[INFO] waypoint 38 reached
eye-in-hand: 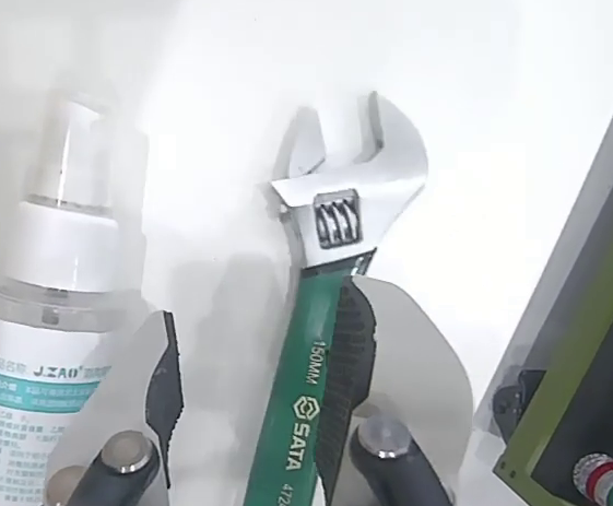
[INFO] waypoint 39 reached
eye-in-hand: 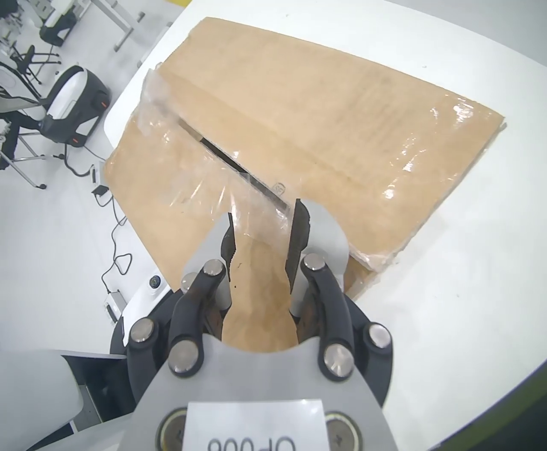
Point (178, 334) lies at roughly 6.3 centimeters from the camera.
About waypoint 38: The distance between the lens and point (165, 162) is 15.4 centimeters.
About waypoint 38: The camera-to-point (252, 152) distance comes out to 15.7 centimeters.
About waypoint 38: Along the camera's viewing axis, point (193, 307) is 15.8 centimeters out.
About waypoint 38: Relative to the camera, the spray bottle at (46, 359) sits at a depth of 12.1 centimeters.
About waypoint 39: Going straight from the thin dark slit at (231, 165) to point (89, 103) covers 231.7 centimeters.
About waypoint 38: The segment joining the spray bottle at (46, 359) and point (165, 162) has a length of 6.6 centimeters.
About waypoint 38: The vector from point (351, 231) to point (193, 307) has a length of 5.3 centimeters.
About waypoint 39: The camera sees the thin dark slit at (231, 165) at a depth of 17.1 centimeters.
